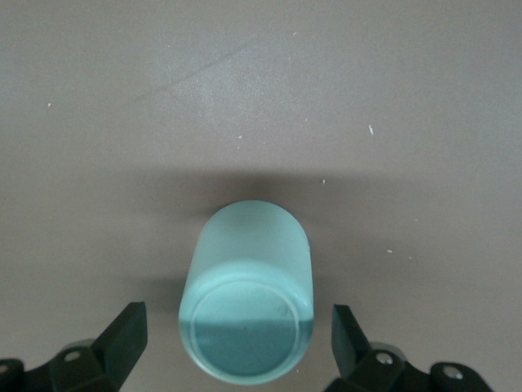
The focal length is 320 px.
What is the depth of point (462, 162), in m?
0.195
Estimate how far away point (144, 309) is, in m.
0.150
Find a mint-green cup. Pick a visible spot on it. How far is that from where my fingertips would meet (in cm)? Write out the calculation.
Where the fingertips would meet: pixel (242, 312), depth ≈ 16.4 cm
Mint-green cup: pixel (248, 291), depth ≈ 12.2 cm
Forward = object depth − fingertip depth = 12.2 − 16.4 = -4.2 cm
Right of the fingertips ≈ 0.5 cm
Down from the fingertips ≈ -2.4 cm
Straight-line distance = √(forward² + right² + down²) = √((-4.2)² + 0.5² + (-2.4)²) = 4.9 cm
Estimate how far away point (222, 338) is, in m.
0.126
